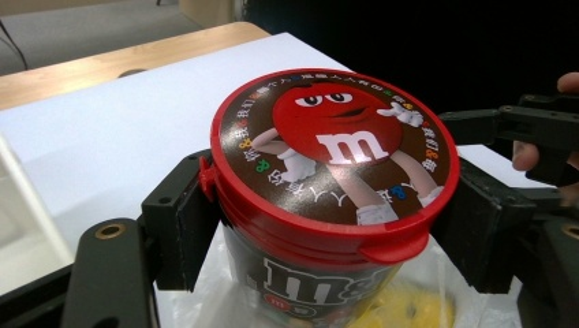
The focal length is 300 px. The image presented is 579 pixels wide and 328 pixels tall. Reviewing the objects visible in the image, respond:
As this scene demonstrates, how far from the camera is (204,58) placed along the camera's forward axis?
41.3 cm

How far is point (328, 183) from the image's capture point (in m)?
0.070

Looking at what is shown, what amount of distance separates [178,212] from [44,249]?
201 mm

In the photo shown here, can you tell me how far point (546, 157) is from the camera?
188 millimetres

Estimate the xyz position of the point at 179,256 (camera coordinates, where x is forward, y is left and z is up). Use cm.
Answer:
(7.4, 2.7, -2.3)

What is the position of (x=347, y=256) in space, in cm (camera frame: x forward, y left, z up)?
(6.7, -1.4, -2.1)

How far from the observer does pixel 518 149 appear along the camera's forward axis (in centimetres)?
19.9

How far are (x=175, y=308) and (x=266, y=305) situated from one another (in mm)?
131

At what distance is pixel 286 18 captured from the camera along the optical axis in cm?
127.7

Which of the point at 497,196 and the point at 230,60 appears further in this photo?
the point at 230,60

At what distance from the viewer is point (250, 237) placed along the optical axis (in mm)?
75

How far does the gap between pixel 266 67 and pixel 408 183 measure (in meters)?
0.372

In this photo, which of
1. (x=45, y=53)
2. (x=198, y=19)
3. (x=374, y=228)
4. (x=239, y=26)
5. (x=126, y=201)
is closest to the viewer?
(x=374, y=228)

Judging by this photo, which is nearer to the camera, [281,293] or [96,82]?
[281,293]

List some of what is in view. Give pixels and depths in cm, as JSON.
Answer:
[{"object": "red lid", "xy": [328, 146], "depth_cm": 7.8}]

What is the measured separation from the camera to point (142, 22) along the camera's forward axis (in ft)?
6.120

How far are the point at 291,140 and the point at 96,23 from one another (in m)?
2.226

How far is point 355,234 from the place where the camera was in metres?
0.062
